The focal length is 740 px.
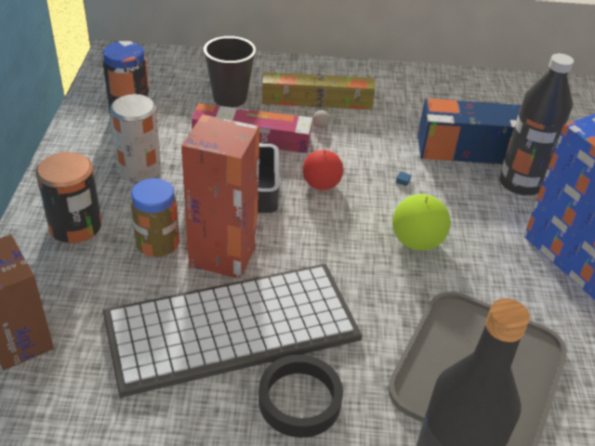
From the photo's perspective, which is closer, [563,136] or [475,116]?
[563,136]

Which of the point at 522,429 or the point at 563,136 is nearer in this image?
the point at 522,429

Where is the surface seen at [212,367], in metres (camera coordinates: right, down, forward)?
(-0.100, 0.170, 0.867)

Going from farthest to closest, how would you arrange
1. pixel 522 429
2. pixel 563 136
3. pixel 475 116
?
pixel 475 116 → pixel 563 136 → pixel 522 429

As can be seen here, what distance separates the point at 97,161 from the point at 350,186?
1.321 ft

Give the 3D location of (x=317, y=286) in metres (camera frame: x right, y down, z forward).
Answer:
(0.026, 0.084, 0.971)

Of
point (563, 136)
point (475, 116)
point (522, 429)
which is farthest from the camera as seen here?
point (475, 116)

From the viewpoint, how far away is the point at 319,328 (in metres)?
0.916

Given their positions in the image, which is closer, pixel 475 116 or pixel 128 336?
pixel 128 336

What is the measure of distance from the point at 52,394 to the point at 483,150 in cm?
75.0

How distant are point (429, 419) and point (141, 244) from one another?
49.1cm

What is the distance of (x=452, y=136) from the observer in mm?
1179

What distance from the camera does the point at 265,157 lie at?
3.801 ft

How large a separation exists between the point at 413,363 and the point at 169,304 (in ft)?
1.024

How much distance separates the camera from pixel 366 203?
3.685 ft

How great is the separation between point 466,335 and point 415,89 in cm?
58.0

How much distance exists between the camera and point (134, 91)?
3.889 ft

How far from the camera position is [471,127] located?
1166 mm

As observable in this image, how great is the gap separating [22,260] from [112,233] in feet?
0.758

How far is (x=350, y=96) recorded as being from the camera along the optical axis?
1.291m

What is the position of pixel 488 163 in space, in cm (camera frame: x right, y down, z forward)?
(31.3, -9.7, 121.3)

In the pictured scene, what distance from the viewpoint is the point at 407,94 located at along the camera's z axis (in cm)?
135.5

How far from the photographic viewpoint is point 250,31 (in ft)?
4.637
